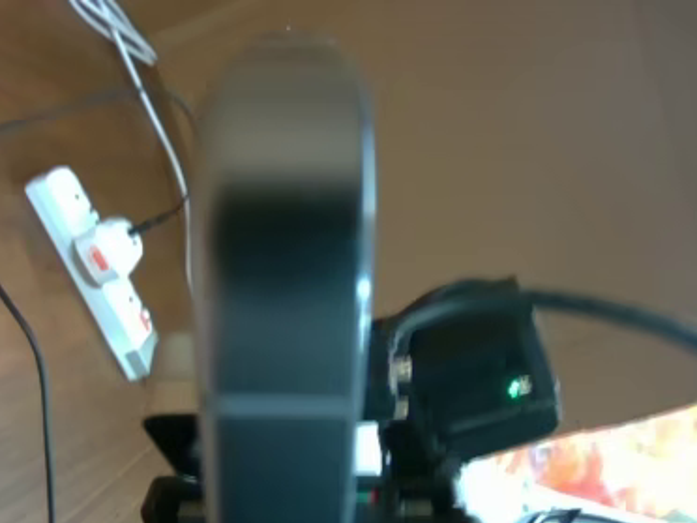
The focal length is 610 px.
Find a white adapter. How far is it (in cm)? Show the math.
Position in the image: (98, 246)
Endpoints: (56, 167), (154, 348)
Size in the image = sqrt((154 - 56)^2 + (348 - 167)^2) = 206 px
Actual size ≈ 18.8 cm
Distance = focal length * actual size / size in the image = 610 * 18.8 / 206 = 55.7 cm
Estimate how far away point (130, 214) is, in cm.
68.8
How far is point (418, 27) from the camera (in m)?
0.84
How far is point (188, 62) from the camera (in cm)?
91.9
